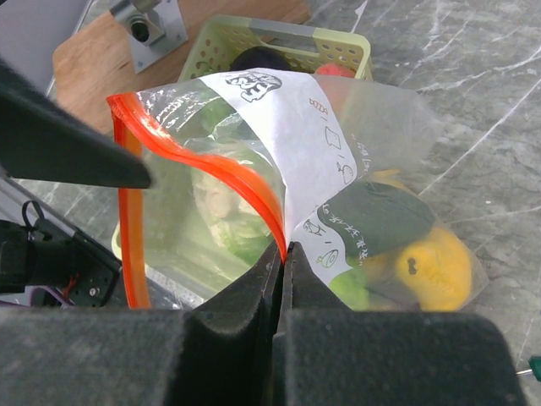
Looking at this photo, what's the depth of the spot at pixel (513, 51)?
13.7 in.
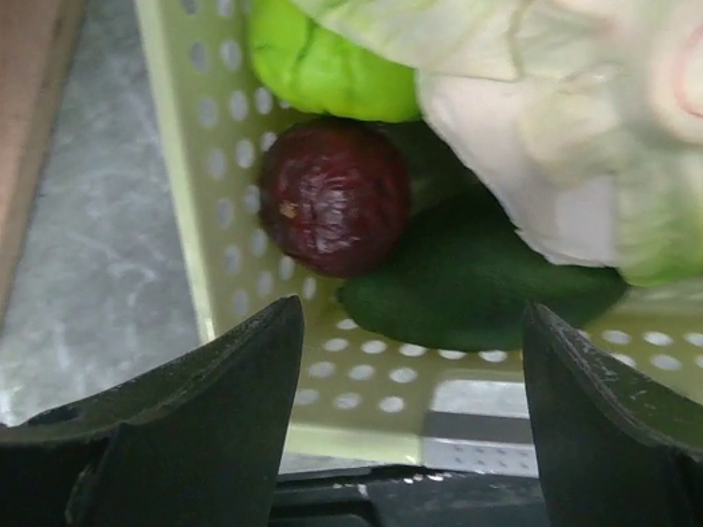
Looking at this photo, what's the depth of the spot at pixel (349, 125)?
6.9 in.
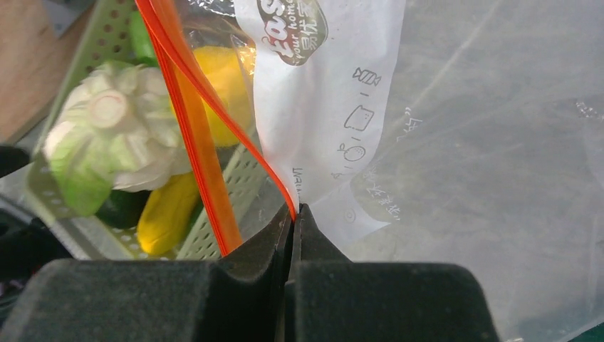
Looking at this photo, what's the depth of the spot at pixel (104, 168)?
9.0 in.
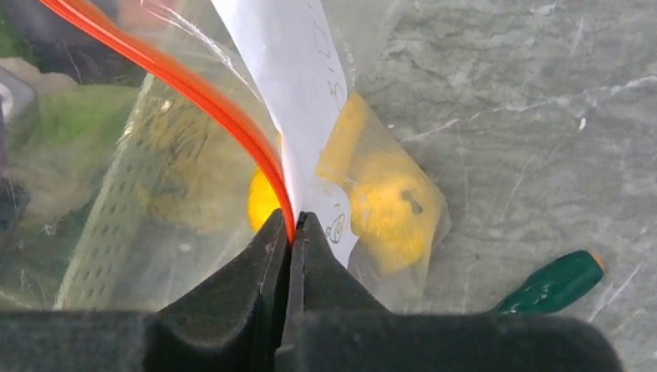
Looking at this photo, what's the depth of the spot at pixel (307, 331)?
1.3 in.
